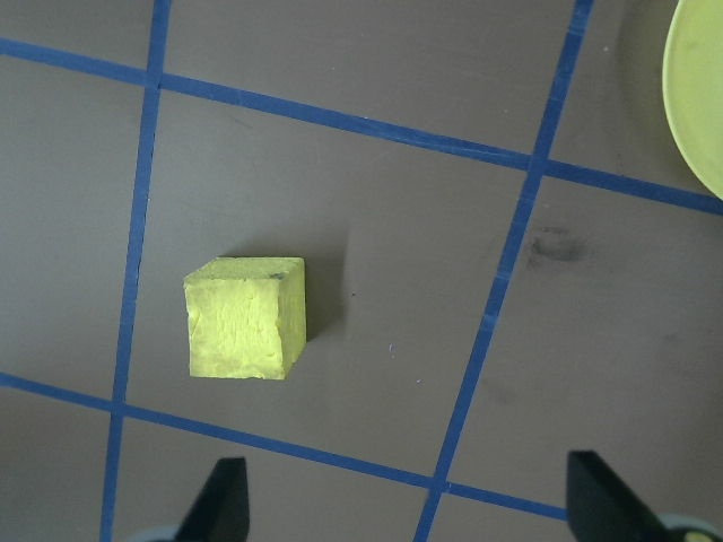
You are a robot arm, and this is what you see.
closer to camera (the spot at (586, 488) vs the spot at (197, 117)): The spot at (586, 488).
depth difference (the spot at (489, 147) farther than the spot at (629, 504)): 0.183 meters.
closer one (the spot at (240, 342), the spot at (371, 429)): The spot at (240, 342).
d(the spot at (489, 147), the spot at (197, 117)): 0.172 meters.
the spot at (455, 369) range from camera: 0.341 meters.
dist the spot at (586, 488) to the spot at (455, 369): 0.210 meters.
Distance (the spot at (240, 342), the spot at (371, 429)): 0.126 meters.
